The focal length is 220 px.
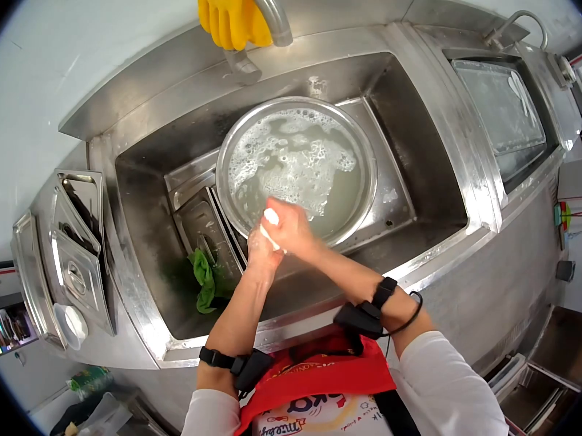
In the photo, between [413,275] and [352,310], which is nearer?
[352,310]

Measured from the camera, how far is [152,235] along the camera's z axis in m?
0.57

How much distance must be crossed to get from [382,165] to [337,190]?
253 mm

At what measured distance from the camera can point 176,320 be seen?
0.51m

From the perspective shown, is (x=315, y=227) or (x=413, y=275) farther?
(x=315, y=227)

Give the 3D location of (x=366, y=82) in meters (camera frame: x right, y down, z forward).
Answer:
(0.254, -0.453, 0.619)

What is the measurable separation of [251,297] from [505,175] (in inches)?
36.24

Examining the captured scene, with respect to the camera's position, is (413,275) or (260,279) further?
(413,275)

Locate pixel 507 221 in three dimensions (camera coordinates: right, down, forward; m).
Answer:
(0.636, 0.024, 0.423)

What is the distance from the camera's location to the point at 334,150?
0.59m

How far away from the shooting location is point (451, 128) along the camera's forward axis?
0.43 m

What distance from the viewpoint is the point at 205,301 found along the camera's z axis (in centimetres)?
65.4

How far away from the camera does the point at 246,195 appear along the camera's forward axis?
0.59 metres

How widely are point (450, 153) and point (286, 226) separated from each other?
1.456 ft

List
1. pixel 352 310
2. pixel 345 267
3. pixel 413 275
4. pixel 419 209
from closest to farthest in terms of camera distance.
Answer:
pixel 352 310 < pixel 345 267 < pixel 413 275 < pixel 419 209

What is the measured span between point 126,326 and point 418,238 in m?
0.96

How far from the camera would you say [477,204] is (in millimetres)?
431

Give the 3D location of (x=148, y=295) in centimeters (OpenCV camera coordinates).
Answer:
(-35.8, 19.9, 45.5)

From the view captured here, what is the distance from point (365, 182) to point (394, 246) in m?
0.27

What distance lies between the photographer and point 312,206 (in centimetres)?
60.4

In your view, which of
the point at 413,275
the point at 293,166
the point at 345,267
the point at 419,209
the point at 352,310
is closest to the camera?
the point at 352,310

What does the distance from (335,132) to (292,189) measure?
20.3 cm

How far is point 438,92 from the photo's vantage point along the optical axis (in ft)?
1.40
